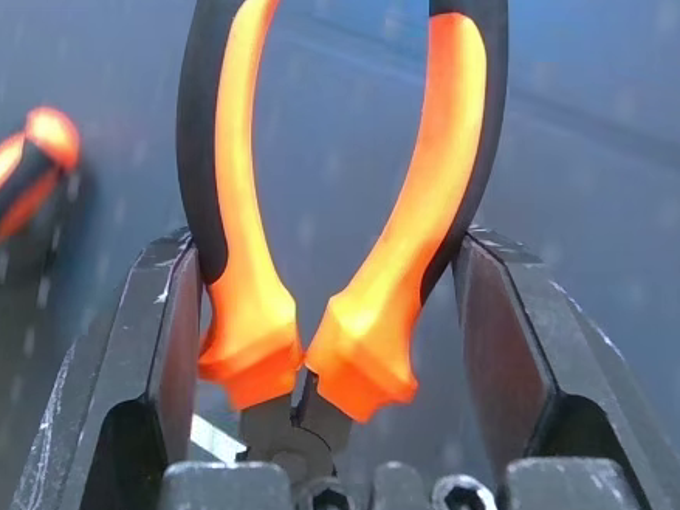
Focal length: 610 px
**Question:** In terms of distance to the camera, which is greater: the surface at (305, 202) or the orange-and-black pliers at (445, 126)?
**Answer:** the surface at (305, 202)

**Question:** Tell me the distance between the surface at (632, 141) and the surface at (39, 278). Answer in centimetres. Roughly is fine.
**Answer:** Straight line: 23 cm.

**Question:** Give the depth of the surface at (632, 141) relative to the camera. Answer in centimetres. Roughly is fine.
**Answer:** 18 cm.

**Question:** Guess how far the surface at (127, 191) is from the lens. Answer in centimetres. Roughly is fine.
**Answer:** 23 cm.

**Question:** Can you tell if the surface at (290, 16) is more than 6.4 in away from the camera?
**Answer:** yes

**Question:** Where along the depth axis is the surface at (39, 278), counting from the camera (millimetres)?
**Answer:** The surface at (39, 278) sits about 251 mm away.

